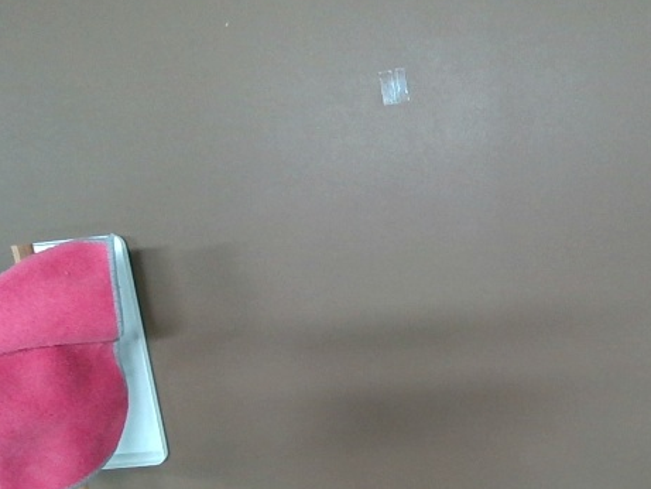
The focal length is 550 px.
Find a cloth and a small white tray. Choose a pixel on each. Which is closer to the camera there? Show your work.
Cloth: pixel (40, 383), depth ≈ 44.0 cm
Small white tray: pixel (143, 443), depth ≈ 57.4 cm
Comparison: 44.0 < 57.4
Closer: cloth
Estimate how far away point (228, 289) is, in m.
0.55
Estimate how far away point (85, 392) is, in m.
0.47
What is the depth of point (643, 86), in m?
0.50
